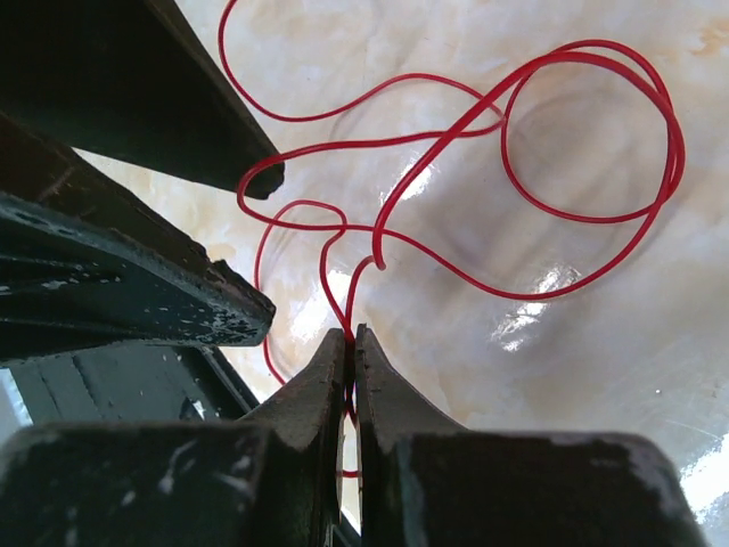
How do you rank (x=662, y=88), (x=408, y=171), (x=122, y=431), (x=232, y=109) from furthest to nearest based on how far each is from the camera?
(x=408, y=171), (x=662, y=88), (x=232, y=109), (x=122, y=431)

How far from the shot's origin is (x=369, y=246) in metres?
0.182

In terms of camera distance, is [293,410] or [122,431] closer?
[122,431]

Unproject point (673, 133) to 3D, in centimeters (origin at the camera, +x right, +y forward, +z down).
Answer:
(9.6, 13.7, -4.4)

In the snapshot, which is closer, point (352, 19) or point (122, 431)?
point (122, 431)

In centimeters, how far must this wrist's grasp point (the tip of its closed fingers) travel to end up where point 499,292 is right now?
5.4

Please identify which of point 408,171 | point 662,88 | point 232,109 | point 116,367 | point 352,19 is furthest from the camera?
point 116,367

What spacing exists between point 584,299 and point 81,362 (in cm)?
26.4

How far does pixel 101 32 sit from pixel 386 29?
12.6 cm

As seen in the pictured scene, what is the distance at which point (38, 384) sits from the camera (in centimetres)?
27.0

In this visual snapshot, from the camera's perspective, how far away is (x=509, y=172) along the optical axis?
0.158 metres

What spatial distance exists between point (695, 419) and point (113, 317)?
0.507 feet

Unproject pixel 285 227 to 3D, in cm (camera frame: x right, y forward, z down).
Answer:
(-3.6, 20.3, -2.3)

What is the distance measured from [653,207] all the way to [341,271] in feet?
0.371

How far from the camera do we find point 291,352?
195 millimetres

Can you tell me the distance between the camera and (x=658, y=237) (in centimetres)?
13.6

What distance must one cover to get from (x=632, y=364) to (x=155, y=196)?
240 mm

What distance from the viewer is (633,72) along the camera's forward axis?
0.144m

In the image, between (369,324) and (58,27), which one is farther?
(369,324)

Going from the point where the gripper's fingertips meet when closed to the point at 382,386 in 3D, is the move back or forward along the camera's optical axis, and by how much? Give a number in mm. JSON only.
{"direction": "back", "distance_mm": 55}

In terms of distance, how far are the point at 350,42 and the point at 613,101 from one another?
0.112m

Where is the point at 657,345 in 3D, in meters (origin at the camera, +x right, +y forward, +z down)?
(0.088, 0.133, 0.021)

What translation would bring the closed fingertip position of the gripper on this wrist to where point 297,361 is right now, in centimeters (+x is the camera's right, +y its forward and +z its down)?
(-2.5, 4.4, 1.6)

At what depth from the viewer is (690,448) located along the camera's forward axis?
0.127 m

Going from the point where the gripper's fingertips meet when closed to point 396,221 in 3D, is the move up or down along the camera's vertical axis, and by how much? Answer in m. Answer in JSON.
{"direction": "up", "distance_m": 0.042}

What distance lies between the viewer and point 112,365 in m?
0.245

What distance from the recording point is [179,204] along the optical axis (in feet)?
0.783
